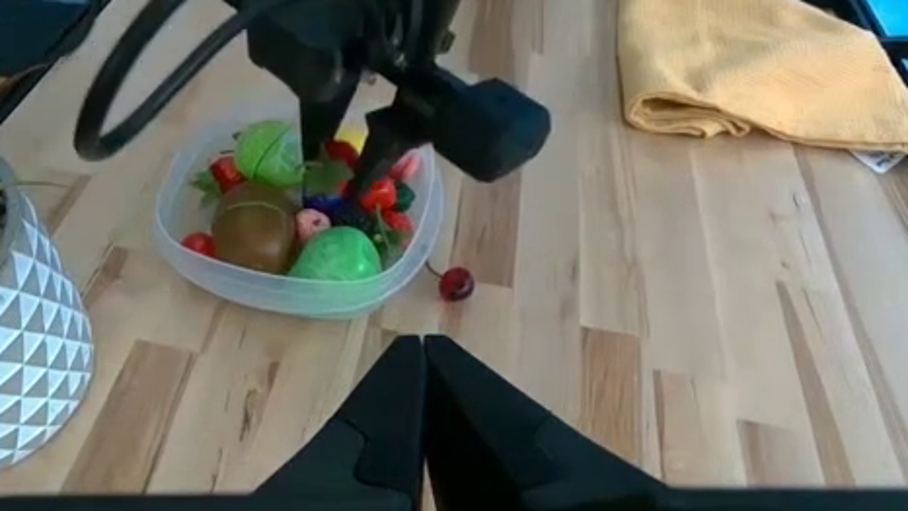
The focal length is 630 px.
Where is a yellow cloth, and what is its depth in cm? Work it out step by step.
Location: (743, 59)
Endpoints: (619, 42), (891, 66)
Span in the image = sqrt((891 - 619)^2 + (66 - 42)^2) = 273 px
Actual span: about 22.7 cm
Distance from the camera = focal length * actual span / span in the image = 630 * 22.7 / 273 = 52.4 cm
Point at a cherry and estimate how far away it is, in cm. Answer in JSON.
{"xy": [458, 279], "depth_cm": 39.8}
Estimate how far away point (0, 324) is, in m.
0.261
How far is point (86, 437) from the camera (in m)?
0.333
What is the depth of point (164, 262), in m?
0.409
